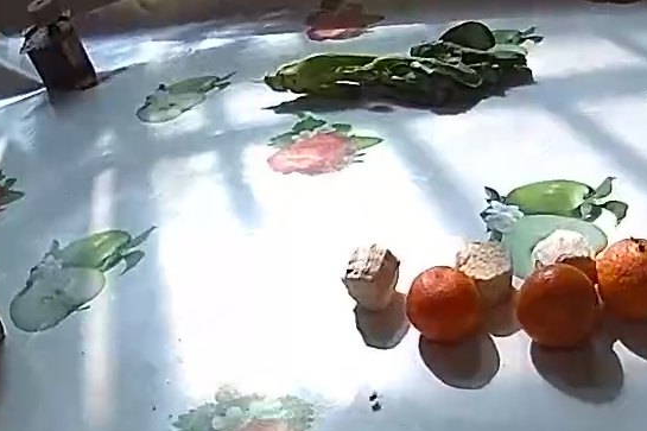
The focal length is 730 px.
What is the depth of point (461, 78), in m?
0.469
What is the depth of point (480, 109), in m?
0.458
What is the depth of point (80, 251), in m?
0.438
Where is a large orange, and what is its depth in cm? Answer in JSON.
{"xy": [442, 298], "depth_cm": 28.5}
